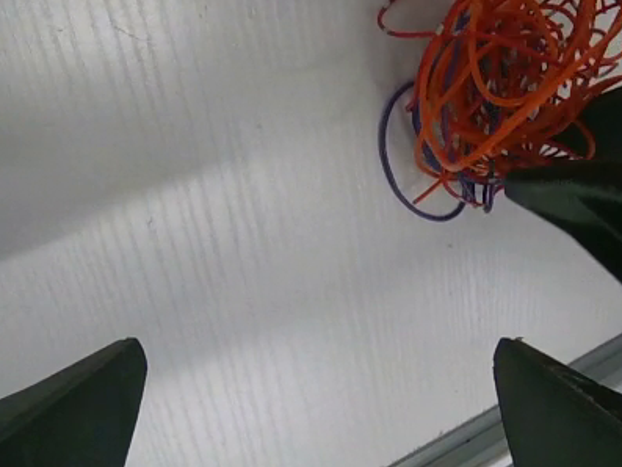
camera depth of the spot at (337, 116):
220 millimeters
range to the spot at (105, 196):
190 millimeters
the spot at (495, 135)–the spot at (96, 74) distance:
125 millimeters
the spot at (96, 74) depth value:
179 millimeters
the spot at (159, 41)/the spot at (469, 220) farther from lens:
The spot at (469, 220)
